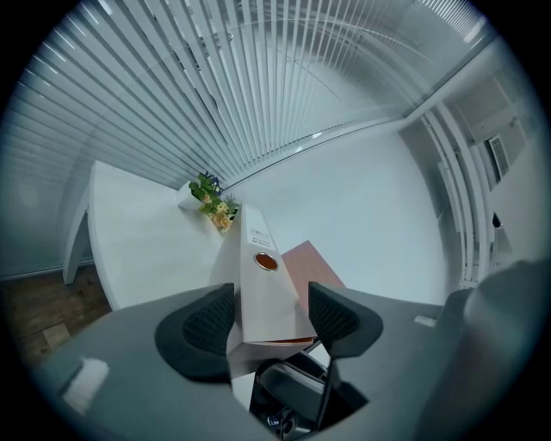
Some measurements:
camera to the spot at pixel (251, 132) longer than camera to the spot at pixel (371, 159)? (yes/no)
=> No.
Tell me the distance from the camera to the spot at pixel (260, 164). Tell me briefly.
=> That's 0.607 m.
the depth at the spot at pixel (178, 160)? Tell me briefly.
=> That's 0.314 m.
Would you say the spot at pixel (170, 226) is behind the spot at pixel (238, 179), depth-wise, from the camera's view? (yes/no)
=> No.
